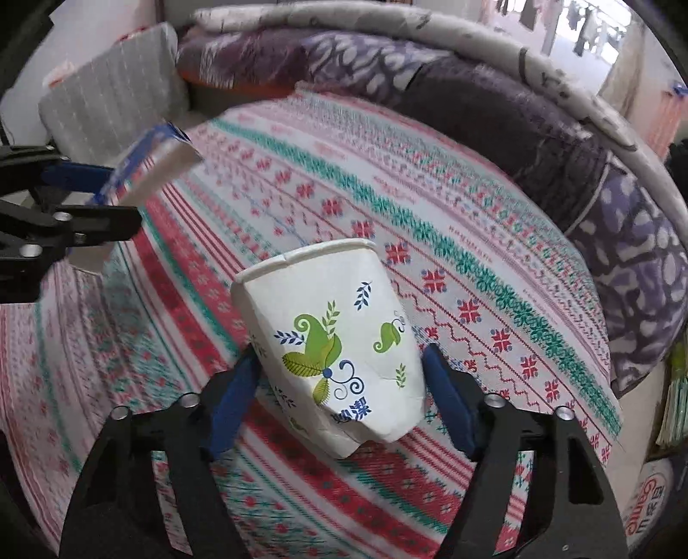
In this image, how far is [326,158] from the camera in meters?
0.218

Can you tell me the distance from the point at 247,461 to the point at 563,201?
1.216 ft

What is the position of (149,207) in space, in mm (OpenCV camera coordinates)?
(-192, -73, 201)

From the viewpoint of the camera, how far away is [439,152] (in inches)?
9.78

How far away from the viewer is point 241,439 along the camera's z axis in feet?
0.387

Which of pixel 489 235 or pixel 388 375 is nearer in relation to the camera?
pixel 388 375

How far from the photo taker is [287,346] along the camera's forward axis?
0.090 m

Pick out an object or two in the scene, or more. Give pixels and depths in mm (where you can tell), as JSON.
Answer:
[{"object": "grey pillow", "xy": [111, 94]}, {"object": "crumpled white paper cup", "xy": [335, 340], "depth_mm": 96}, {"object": "box", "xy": [150, 158], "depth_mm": 92}]

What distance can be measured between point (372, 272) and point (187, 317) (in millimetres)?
124

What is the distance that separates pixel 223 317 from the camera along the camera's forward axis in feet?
0.499

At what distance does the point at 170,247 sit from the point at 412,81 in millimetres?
342

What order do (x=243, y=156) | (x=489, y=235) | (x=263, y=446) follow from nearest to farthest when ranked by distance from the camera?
(x=263, y=446)
(x=489, y=235)
(x=243, y=156)

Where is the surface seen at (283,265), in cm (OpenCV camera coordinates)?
(-2.3, -0.6, 9.6)

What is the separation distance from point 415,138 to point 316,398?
281 mm

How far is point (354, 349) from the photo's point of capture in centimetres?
9.8

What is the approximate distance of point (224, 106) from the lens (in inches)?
26.22

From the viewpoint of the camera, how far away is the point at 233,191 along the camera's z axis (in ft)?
0.679

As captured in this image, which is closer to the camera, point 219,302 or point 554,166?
point 219,302
